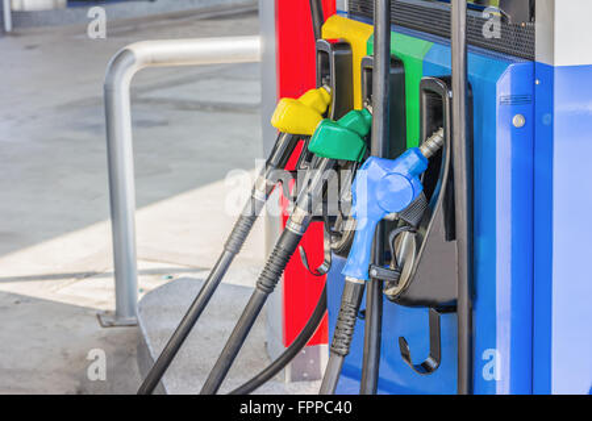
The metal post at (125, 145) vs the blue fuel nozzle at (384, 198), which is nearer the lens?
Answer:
the blue fuel nozzle
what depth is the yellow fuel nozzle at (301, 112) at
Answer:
3.12 metres
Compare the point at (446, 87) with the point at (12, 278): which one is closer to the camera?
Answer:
the point at (446, 87)
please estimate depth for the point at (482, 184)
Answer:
2.65 metres
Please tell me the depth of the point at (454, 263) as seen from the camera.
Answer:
2.72 metres
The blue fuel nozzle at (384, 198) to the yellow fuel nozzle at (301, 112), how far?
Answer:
0.52 metres
